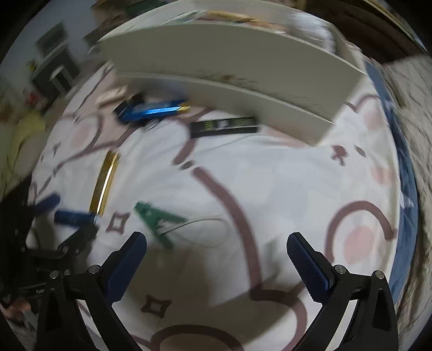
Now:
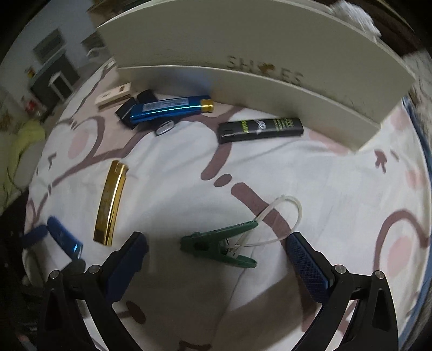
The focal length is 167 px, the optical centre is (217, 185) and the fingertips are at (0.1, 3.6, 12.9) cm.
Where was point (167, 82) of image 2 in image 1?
[155, 87]
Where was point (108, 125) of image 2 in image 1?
[106, 122]
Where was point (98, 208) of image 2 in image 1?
[95, 186]
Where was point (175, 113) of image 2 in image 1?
[158, 115]
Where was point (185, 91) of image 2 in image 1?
[169, 95]
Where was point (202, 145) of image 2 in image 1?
[176, 139]
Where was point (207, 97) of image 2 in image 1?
[185, 100]
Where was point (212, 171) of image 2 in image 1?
[181, 158]
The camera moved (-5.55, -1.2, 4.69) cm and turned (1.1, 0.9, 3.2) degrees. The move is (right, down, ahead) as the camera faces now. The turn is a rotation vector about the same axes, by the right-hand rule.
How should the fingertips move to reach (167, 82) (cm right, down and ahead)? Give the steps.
Same point in image 1: (155, 87)
Lens distortion: too large to triangulate
Estimated depth ≈ 14.8 cm
Right of the camera ≈ -5.4 cm
Down from the camera ≈ -11.0 cm
Offset = (right, down, depth) − fingertips = (-5.4, -11.0, 14.8) − (0.1, 3.6, 12.9) = (-5.5, -14.6, 1.9) cm
Would closing now pinch that exact spot? no
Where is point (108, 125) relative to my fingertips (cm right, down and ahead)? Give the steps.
Same point in image 1: (106, 122)
Lens distortion: too large to triangulate
Estimated depth ≈ 16.2 cm
Right of the camera ≈ -13.3 cm
Down from the camera ≈ -7.3 cm
Offset = (right, down, depth) − fingertips = (-13.3, -7.3, 16.2) − (0.1, 3.6, 12.9) = (-13.4, -10.9, 3.3) cm
Would closing now pinch that exact spot? no
